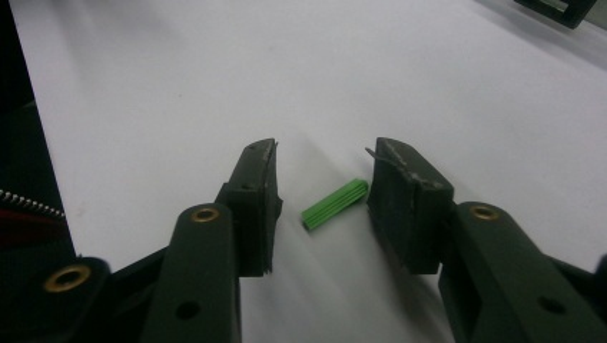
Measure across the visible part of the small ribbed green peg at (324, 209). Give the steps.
True size ≈ 2.6 cm
Edge pixels: (302, 223), (367, 184)
Size in pixels = sqrt((367 - 302)^2 + (223 - 184)^2) = 76 px
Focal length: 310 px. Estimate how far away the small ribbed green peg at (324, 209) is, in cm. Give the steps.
Distance = focal length * true size / size in pixels = 310 * 2.6 / 76 = 10.6 cm
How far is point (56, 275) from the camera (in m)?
0.056
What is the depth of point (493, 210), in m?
0.071
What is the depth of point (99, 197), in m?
0.134
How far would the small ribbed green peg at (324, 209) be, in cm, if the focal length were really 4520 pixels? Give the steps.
Distance = focal length * true size / size in pixels = 4520 * 2.6 / 76 = 154.6 cm
